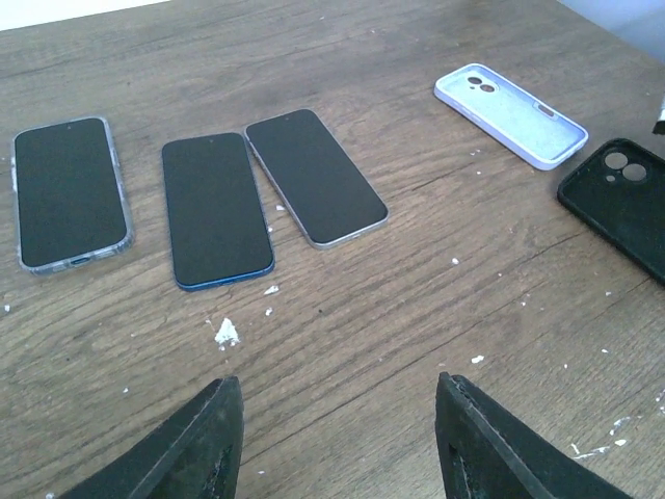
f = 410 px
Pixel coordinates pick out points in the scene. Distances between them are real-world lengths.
Measure the straight-line distance from pixel column 243, row 133 to pixel column 369, row 252. Answer in a sentence.
As the crow flies, pixel column 243, row 133 to pixel column 369, row 252 is 16.9 cm.
Checking: how far is pixel column 599, row 424 from my camera right now? Answer in a sentence.
The camera is separated from pixel column 599, row 424 by 25.4 cm.
depth check: pixel column 243, row 133 vs pixel column 617, row 427, which is farther
Answer in a sentence.
Between pixel column 243, row 133 and pixel column 617, row 427, the greater distance from the camera belongs to pixel column 243, row 133.
Which object lies further away from the lens, pixel column 562, row 427 or pixel column 407, row 254? Answer in a sentence.
Of pixel column 562, row 427 and pixel column 407, row 254, the camera is farther from pixel column 407, row 254.
From the viewpoint of this shot, is pixel column 504, row 57 under 24 cm away? True or false?
false
